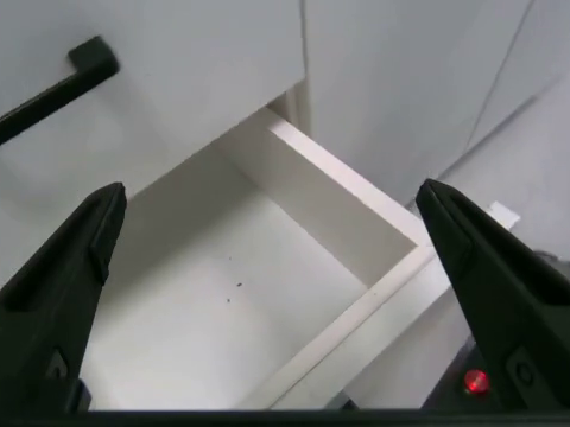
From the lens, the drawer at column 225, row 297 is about 42 cm away.
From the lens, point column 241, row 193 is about 49 cm away.
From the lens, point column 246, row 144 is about 42 cm away.
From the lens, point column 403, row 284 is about 27 cm away.
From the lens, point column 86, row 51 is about 19 cm away.
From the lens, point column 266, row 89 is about 29 cm away.
